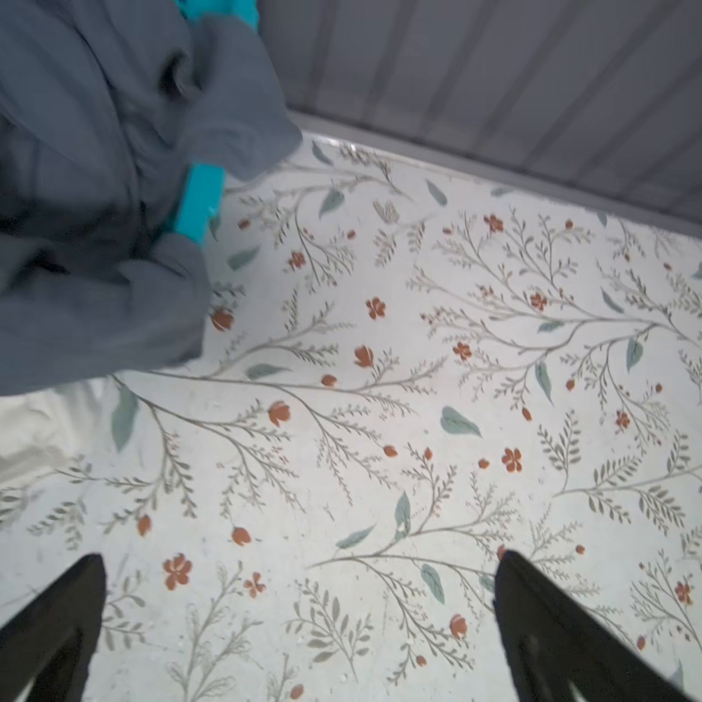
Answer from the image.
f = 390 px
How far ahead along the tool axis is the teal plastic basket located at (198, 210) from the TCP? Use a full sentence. The axial distance from the jaws to the teal plastic basket is 5 inches.
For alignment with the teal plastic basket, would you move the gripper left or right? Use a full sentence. Relative to my fingers, the teal plastic basket is on my left.
